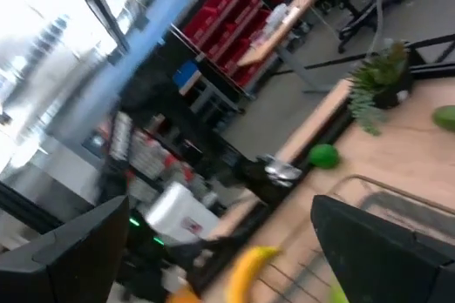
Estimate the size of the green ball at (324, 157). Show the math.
True size ≈ 5.0 cm
Endpoints: (324, 144), (324, 168)
Size in the image = 168 - 144 = 24 px
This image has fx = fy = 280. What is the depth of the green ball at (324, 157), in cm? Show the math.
Depth = focal length * true size / size in the image = 280 * 5.0 / 24 = 58.3 cm
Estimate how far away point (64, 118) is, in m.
4.389
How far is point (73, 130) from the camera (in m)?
4.433
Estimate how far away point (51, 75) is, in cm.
404.0
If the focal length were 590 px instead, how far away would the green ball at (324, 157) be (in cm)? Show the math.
Depth = focal length * true size / size in the image = 590 * 5.0 / 24 = 122.9 cm
